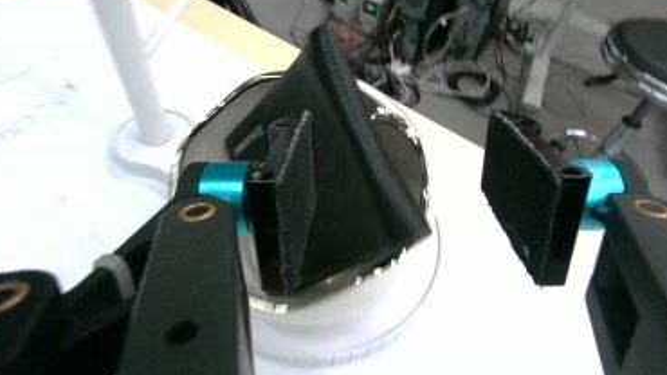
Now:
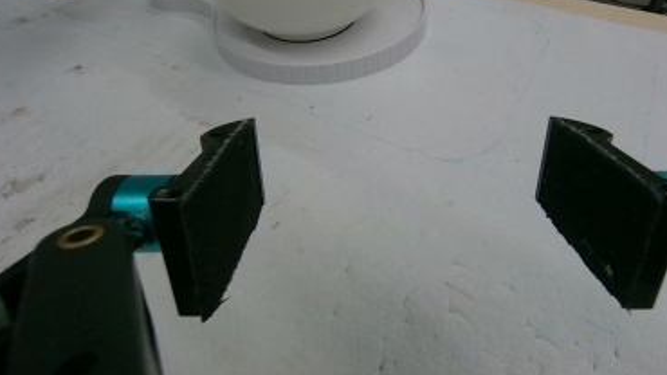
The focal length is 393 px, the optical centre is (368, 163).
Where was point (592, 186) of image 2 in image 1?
on the gripper
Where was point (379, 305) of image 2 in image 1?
out of view
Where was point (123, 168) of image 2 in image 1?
out of view
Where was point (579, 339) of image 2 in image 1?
out of view
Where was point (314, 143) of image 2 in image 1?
out of view
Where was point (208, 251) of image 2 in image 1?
on the gripper
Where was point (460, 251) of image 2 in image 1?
out of view
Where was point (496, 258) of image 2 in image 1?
out of view
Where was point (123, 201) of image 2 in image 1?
on the gripper
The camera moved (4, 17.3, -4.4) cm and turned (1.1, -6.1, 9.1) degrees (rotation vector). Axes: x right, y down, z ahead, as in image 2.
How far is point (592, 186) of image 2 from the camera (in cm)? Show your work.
In image 1: it moves with the camera, so can't triangulate
Depth by eye: about 8.9 cm
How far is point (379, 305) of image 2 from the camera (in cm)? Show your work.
In image 1: out of view, so can't triangulate
Depth by eye: about 15.7 cm
